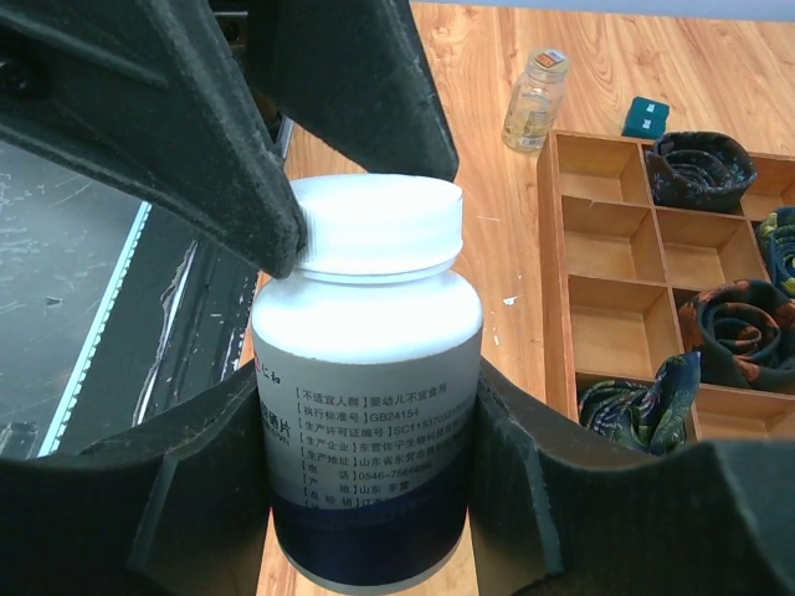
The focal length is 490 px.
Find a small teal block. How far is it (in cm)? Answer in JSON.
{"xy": [645, 118], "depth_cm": 52.5}
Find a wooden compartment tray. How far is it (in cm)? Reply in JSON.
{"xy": [558, 266], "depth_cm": 39.4}
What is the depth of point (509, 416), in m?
0.090
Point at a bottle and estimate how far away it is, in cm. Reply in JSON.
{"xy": [369, 411], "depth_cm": 8.8}
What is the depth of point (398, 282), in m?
0.088
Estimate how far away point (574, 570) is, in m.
0.059
